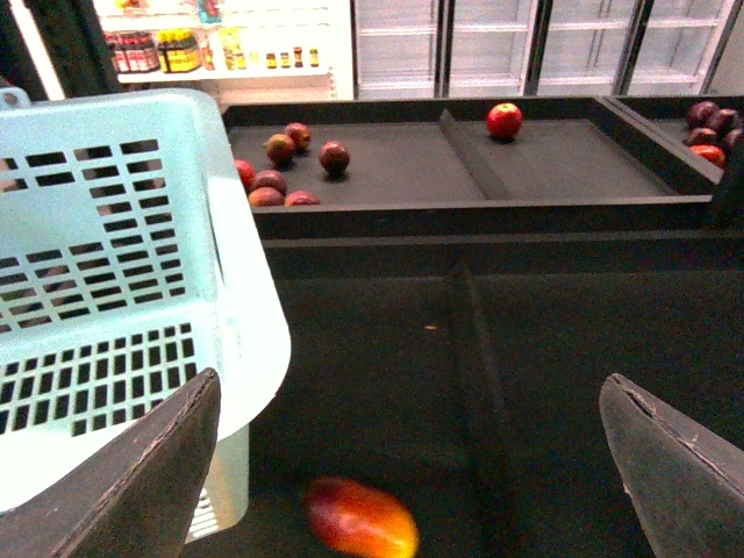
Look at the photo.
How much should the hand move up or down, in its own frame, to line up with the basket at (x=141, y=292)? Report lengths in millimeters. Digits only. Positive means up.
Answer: -141
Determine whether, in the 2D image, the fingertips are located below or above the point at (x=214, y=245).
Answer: below
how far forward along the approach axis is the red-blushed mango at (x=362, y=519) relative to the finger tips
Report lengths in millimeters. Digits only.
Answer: 183
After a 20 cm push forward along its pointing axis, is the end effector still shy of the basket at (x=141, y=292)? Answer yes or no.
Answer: yes
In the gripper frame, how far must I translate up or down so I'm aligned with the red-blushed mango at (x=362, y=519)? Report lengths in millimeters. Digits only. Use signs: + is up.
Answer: -330
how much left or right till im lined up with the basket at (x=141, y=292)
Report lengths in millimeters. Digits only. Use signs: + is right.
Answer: -214
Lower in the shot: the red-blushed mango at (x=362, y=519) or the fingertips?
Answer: the red-blushed mango at (x=362, y=519)
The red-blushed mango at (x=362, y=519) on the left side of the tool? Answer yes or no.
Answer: yes
